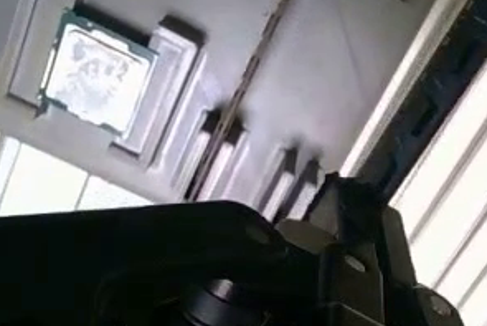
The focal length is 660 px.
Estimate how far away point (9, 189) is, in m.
0.289
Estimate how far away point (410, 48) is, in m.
0.263
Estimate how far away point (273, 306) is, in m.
0.107
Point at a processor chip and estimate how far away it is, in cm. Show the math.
Pixel: (98, 70)
Edges: (51, 56), (143, 93)
Apparent span = √((143 - 51)² + (93 - 56)²) = 99 px
Actual span ≈ 3.6 cm
Depth = focal length × actual span / apparent span = 660 × 3.6 / 99 = 24.0 cm
